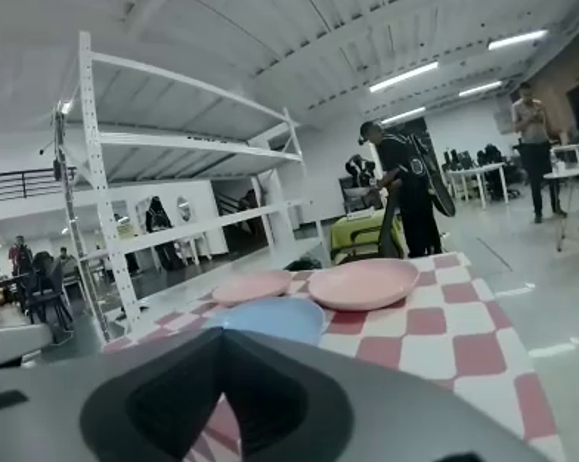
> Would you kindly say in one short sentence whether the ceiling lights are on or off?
The ceiling lights are on.
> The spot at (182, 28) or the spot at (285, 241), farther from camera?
the spot at (285, 241)
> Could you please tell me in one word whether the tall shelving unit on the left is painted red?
White
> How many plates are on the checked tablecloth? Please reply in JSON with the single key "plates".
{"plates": 3}
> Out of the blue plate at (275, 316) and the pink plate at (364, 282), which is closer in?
the blue plate
